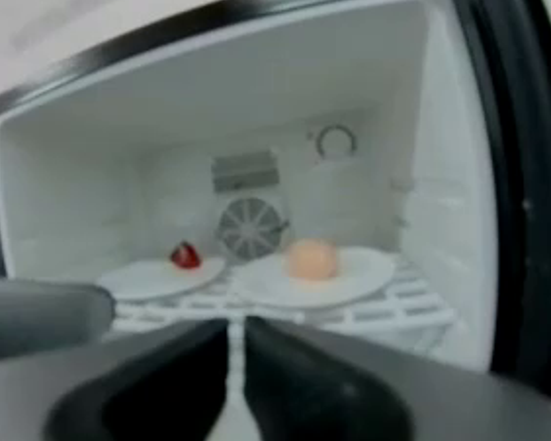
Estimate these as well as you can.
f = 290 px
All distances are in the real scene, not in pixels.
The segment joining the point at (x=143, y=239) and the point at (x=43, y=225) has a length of 167 mm.
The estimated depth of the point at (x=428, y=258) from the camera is 235 mm.
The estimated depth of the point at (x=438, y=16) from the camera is 133 mm.
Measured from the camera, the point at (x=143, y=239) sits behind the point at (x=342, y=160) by 56 mm.
